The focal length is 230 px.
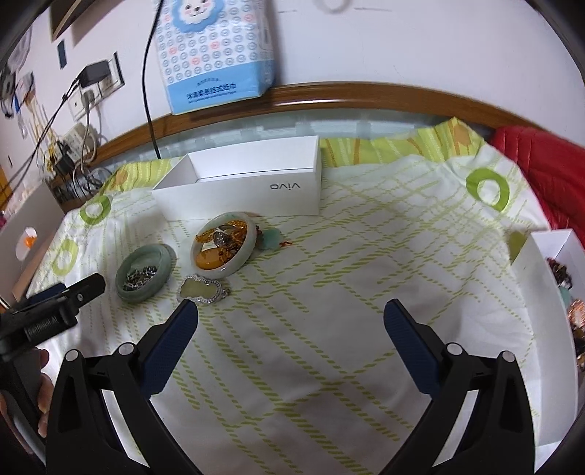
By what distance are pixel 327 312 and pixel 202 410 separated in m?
0.11

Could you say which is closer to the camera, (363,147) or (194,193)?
(194,193)

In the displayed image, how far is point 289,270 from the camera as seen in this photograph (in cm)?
17.3

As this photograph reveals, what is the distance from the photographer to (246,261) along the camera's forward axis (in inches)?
7.28

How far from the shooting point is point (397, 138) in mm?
280

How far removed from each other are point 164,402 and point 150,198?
28.2cm

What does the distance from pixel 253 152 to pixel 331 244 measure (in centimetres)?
16.1

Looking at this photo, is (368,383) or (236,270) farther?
(236,270)

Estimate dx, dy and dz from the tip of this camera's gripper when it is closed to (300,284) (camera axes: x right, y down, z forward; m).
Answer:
(0.007, -0.004, 0.034)

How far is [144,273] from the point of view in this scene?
0.18m

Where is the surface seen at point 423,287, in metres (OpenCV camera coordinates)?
(0.098, 0.035, 0.142)

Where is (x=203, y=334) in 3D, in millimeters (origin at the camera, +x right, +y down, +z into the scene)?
(-61, 67, 141)

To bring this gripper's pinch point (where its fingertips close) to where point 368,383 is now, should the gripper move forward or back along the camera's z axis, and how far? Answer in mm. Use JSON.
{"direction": "back", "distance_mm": 26}

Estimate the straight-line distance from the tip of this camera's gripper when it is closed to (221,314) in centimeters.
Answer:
5.8

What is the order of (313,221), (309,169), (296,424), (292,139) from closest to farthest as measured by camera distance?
(296,424)
(313,221)
(292,139)
(309,169)

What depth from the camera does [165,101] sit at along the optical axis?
31.9 cm

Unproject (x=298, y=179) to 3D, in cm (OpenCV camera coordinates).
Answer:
(0.7, -5.1, 18.6)

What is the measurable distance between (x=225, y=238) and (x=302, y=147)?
5.70 inches

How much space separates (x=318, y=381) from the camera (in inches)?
4.32

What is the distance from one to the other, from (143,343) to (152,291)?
4.91 inches

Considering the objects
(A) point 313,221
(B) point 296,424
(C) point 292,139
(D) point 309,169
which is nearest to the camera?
(B) point 296,424

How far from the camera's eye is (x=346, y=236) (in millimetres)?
187

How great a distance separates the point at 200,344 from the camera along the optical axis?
137 mm

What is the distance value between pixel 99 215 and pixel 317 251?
37.6 cm

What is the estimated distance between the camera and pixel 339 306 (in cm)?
14.6

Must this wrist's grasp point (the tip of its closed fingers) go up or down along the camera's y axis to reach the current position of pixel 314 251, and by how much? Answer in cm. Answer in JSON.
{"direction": "up", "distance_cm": 2.7}

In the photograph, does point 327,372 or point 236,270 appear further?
point 236,270
